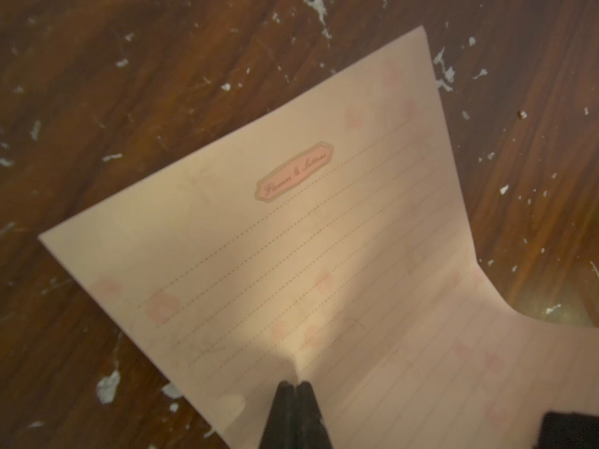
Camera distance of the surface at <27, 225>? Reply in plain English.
Around 6.4 cm.

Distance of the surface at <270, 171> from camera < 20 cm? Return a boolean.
True

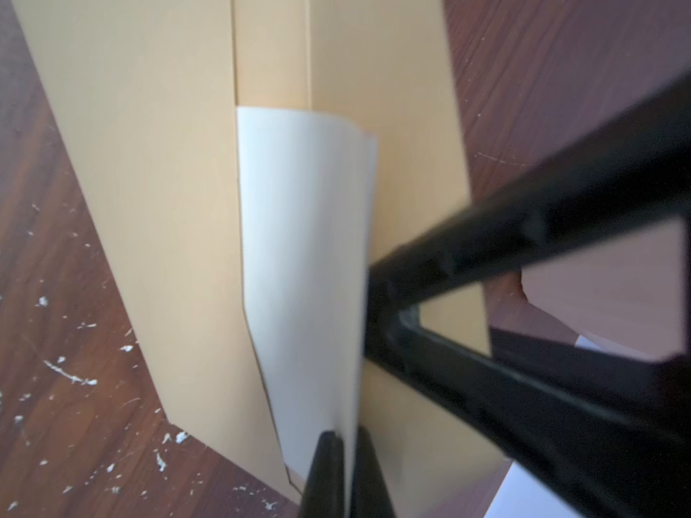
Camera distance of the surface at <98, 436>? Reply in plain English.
Around 18.0 cm.

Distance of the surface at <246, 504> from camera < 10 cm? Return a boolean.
False

